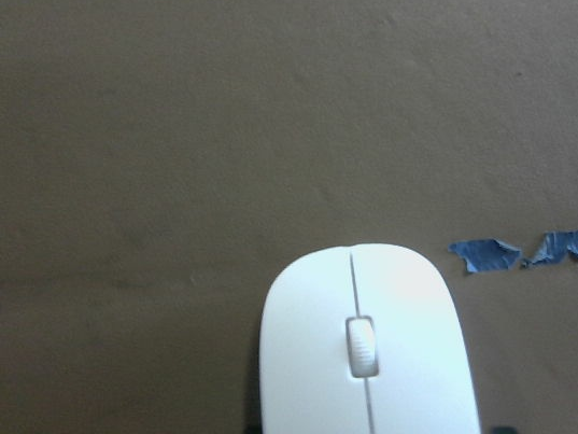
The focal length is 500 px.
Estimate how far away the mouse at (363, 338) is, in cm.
13.8
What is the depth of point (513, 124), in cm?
16.2
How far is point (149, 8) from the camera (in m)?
0.165
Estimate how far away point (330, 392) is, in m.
0.134
